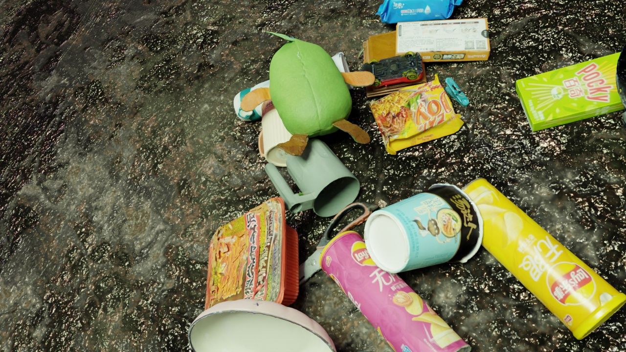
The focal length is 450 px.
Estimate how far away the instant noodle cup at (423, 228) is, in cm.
57.4
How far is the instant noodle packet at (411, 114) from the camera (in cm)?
73.2
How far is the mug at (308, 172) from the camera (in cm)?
70.9
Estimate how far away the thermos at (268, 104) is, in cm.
84.1
